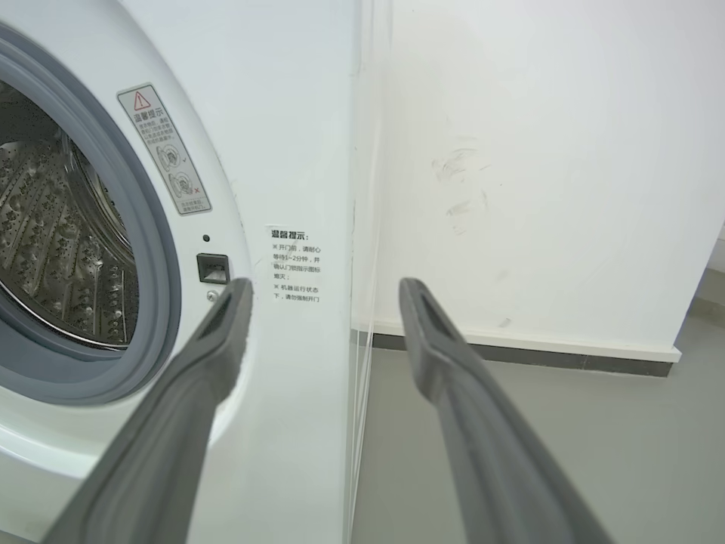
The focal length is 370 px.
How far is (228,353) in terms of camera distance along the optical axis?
0.263ft

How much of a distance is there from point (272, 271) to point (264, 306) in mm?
26

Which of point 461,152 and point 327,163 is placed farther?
point 461,152

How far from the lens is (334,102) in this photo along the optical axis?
18.3cm

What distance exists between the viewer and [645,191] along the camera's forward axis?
75.3 centimetres

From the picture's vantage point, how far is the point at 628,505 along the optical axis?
0.621m

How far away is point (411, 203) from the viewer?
0.815m

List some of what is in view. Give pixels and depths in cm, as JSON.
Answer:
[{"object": "white wall", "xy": [556, 151], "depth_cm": 74.1}, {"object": "warning sticker", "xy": [165, 151], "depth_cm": 22.1}, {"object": "door latch", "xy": [212, 267], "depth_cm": 25.2}, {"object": "perforated steel drum", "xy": [35, 227], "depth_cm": 54.6}]

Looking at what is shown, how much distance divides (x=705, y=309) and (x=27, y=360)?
1.560m

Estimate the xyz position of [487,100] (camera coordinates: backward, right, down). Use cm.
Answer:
(-71.8, 23.2, -32.2)

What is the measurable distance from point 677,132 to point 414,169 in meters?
0.466

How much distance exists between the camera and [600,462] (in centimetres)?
69.3

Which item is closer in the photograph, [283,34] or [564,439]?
[283,34]

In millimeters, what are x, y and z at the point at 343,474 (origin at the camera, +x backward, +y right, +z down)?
(-303, -16, 164)

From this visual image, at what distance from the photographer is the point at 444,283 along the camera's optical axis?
0.879 metres

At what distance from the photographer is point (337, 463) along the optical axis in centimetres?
29.6

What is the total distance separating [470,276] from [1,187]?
881 millimetres

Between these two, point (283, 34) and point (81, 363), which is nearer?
point (283, 34)
